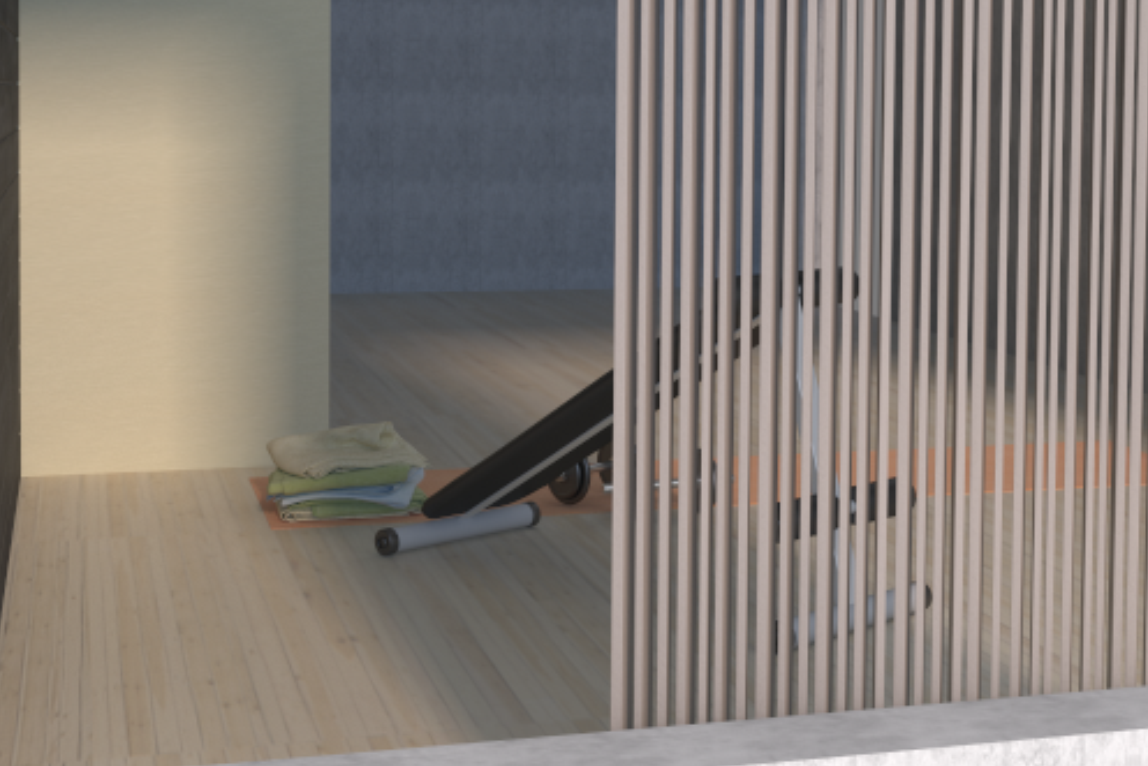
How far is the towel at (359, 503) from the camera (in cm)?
554.8
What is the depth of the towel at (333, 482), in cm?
550.7
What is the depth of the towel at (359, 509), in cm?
555.1
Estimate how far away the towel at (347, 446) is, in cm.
552.8
